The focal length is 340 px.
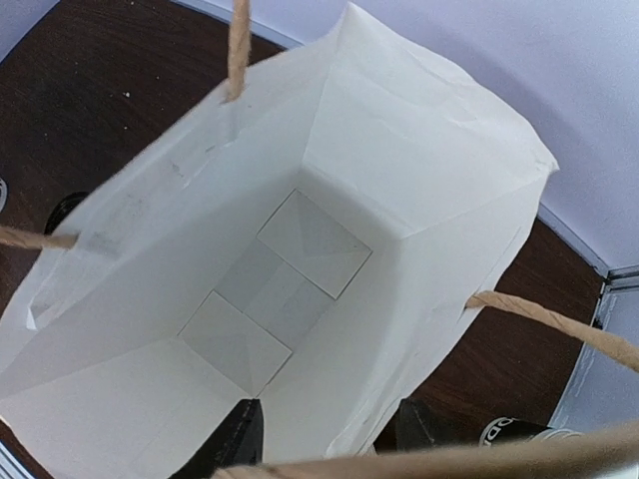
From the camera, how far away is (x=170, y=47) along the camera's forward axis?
0.404 metres

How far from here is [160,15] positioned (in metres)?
0.416

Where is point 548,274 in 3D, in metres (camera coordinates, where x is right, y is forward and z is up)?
(0.310, 0.396, -0.052)

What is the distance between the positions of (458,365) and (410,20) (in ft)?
1.304

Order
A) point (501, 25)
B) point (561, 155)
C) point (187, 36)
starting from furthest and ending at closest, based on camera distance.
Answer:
point (187, 36) → point (561, 155) → point (501, 25)

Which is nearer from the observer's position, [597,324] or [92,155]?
[92,155]

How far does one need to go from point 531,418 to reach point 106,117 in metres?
0.704

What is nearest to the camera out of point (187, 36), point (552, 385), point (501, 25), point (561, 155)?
point (501, 25)

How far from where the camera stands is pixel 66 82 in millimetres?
376

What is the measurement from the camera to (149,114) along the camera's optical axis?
14.93 inches

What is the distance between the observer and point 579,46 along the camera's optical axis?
21.5 cm

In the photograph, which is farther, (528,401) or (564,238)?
(564,238)

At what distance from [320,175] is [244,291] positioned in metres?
0.148

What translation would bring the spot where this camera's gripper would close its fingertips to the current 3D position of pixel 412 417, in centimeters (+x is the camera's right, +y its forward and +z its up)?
(2.1, -1.5, 0.8)

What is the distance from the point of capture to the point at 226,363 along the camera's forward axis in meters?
0.332

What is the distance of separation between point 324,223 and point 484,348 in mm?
246

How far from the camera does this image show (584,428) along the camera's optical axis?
13.20 inches

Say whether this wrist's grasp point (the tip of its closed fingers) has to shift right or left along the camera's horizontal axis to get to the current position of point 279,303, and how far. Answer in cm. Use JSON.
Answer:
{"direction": "left", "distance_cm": 5.0}

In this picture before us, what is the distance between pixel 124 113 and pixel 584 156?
0.581 metres

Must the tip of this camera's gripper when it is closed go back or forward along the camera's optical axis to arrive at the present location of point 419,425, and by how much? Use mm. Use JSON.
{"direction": "back", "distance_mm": 19}

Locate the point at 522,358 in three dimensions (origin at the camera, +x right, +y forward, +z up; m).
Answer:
(0.257, 0.368, -0.158)

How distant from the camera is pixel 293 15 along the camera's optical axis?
0.397 metres

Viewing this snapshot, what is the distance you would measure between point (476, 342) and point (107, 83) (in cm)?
60.4

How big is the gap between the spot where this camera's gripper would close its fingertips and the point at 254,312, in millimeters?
267

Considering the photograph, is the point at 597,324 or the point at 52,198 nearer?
the point at 52,198

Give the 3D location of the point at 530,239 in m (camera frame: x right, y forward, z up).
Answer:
(0.281, 0.403, -0.003)

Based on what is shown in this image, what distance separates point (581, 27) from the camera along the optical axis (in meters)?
0.198
